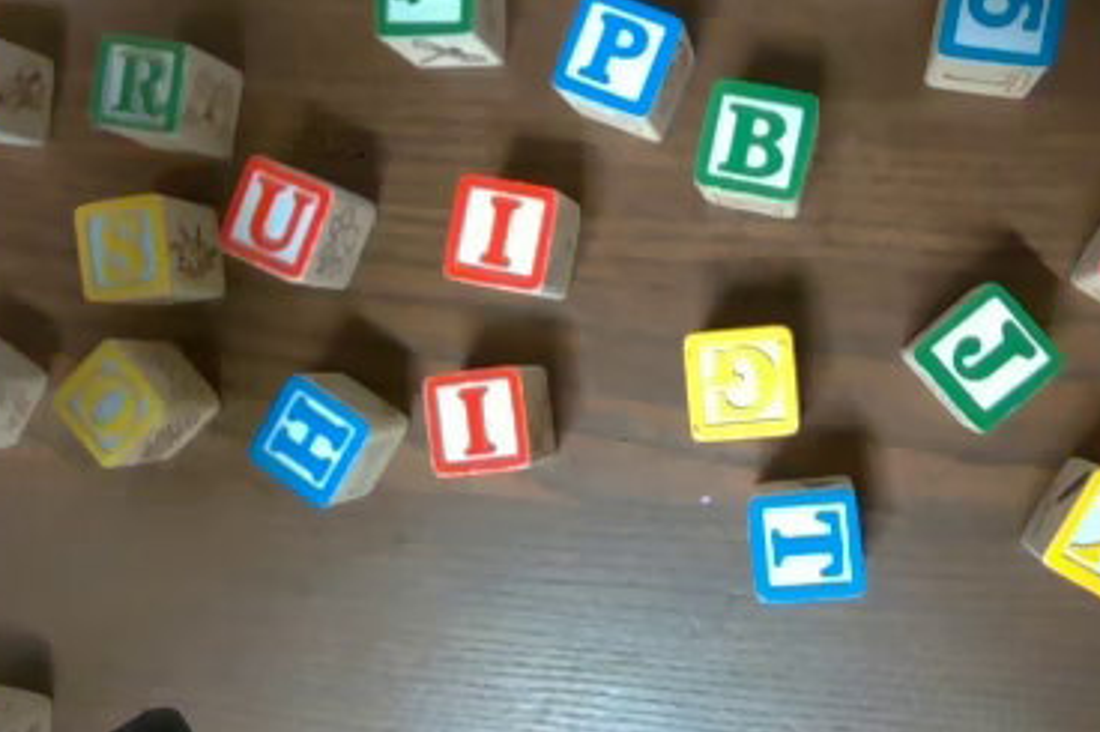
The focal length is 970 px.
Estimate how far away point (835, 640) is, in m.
0.300
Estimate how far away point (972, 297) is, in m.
0.260
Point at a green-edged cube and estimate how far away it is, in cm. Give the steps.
Position in the image: (984, 357)
Opposite edges: (940, 396), (1030, 317)
Size in the image = √((1030 - 940)² + (396 - 317)²) = 120 px
Actual size ≈ 3.1 cm
Depth = focal length × actual size / size in the image = 970 × 3.1 / 120 = 25.1 cm
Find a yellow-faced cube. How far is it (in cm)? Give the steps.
Position in the image: (739, 363)
Opposite edges: (736, 329), (746, 436)
Size in the image = √((746 - 736)² + (436 - 329)²) = 107 px
Actual size ≈ 3.0 cm
Depth = focal length × actual size / size in the image = 970 × 3.0 / 107 = 27.2 cm
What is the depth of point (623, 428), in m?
0.307
